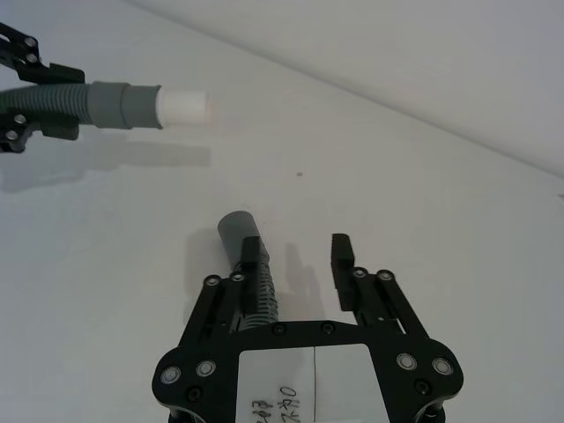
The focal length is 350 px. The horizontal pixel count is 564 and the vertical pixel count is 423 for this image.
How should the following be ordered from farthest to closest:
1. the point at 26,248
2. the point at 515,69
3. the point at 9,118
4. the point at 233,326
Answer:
1. the point at 515,69
2. the point at 26,248
3. the point at 9,118
4. the point at 233,326

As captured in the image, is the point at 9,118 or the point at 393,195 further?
the point at 393,195

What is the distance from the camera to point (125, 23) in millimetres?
398

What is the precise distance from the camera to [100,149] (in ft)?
0.92

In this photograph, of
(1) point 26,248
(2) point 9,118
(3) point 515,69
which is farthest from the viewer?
(3) point 515,69

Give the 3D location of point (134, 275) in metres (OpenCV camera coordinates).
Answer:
(-0.097, 0.042, 0.224)

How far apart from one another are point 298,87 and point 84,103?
225mm

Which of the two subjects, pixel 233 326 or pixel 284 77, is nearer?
pixel 233 326

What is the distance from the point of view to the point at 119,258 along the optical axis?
0.23m

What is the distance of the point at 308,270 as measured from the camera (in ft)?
0.79

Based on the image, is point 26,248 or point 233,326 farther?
point 26,248

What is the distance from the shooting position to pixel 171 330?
0.21m

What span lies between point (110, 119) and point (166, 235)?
0.09 meters

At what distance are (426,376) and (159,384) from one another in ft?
0.25

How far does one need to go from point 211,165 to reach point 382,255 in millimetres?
151

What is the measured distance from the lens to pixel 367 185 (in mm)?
290

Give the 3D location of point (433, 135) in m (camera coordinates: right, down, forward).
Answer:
(0.146, -0.074, 0.337)

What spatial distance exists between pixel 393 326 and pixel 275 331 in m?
0.04

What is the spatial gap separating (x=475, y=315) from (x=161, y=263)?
21.5 cm

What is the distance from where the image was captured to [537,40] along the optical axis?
0.28 metres

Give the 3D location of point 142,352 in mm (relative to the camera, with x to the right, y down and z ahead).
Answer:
(-82, 81, 198)

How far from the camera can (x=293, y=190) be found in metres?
0.28

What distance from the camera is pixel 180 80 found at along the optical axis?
0.34m
